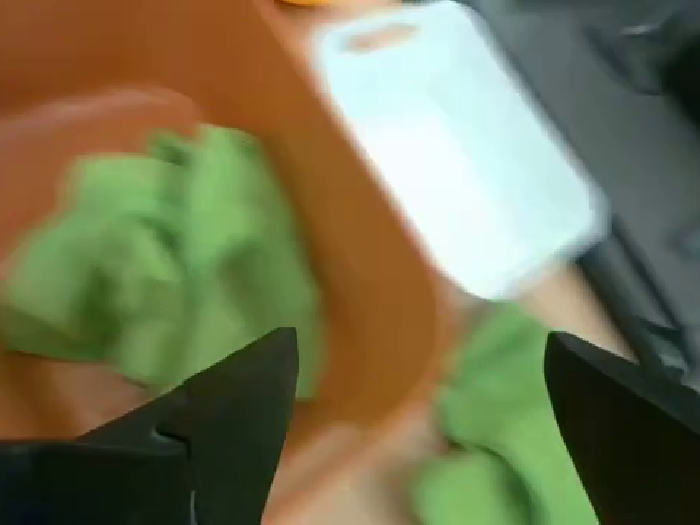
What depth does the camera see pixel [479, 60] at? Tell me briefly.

Looking through the camera, pixel [479, 60] is about 32.8cm away.

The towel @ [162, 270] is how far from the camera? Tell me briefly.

The distance between the lens and the towel @ [162, 270] is 22.5cm.

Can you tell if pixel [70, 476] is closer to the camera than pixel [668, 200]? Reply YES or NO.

YES

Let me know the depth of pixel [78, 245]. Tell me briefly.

The camera is separated from pixel [78, 245] by 20.4cm.

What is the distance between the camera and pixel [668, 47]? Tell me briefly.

Pixel [668, 47] has a depth from the camera of 222.3cm.

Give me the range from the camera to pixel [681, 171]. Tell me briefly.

The z-distance from the camera to pixel [681, 171] is 201.7cm.

